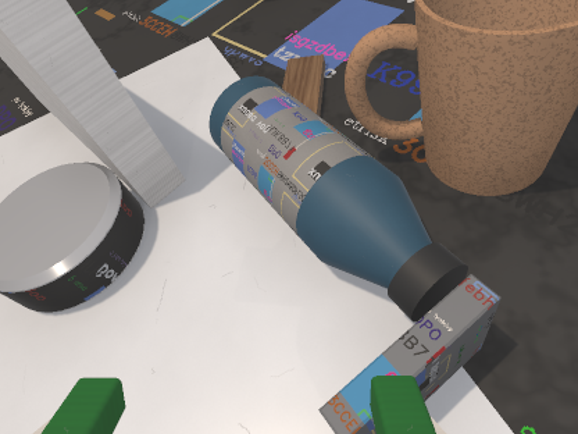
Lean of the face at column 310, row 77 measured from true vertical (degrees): 90
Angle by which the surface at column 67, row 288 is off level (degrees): 90
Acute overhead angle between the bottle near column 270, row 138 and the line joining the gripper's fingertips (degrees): 56
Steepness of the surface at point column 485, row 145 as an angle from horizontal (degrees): 86
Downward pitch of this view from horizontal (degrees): 53
